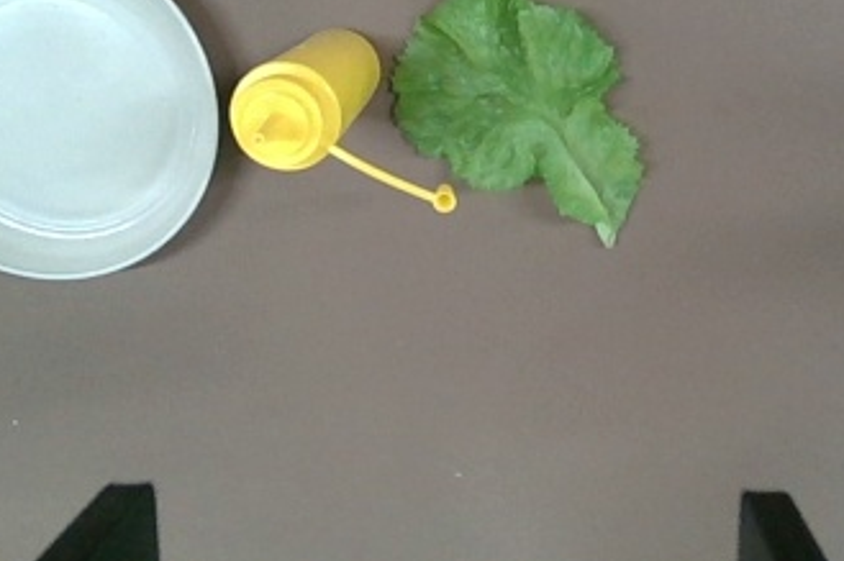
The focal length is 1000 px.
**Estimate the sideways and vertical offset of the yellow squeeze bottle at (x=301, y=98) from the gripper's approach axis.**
Left 7.8 centimeters, then up 5.3 centimeters.

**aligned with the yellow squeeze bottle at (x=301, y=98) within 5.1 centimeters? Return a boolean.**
False

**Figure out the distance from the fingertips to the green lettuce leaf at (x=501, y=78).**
39.4 centimeters.

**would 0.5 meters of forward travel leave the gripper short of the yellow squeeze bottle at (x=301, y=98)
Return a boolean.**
False

